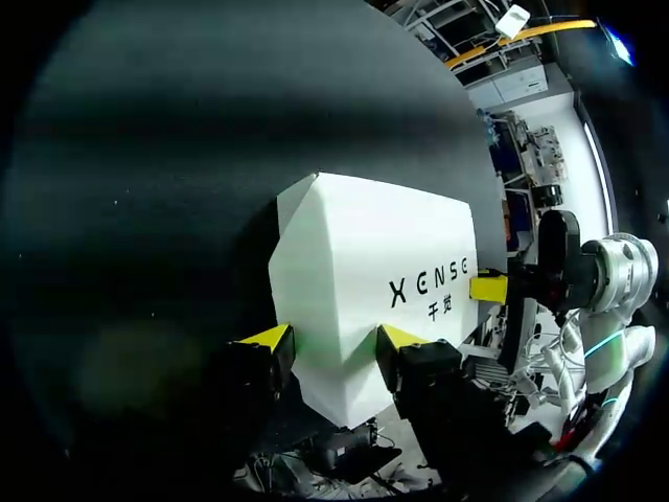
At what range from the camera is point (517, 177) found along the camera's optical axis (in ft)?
9.347

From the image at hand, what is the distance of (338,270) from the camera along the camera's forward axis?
9.5cm

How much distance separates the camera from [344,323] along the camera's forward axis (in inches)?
3.77

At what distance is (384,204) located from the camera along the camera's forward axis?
116mm

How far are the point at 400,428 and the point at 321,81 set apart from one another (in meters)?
2.126

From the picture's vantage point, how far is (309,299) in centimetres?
10.1

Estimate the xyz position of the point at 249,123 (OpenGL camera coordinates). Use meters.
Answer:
(-0.056, 0.079, -0.120)

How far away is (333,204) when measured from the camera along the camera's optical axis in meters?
0.097

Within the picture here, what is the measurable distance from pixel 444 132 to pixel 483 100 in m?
4.257

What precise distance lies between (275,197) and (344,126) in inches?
3.61

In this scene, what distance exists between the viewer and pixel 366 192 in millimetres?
109

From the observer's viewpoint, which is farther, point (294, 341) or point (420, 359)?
point (294, 341)

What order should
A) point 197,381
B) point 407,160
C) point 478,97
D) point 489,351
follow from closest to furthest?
point 197,381, point 407,160, point 489,351, point 478,97

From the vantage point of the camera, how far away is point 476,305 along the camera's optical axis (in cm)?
21.4

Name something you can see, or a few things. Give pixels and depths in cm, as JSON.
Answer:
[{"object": "box", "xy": [366, 273], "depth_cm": 10.5}]

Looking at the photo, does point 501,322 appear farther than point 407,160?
Yes

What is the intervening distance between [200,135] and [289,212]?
0.247 ft

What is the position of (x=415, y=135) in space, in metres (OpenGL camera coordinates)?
(0.096, 0.134, -0.233)
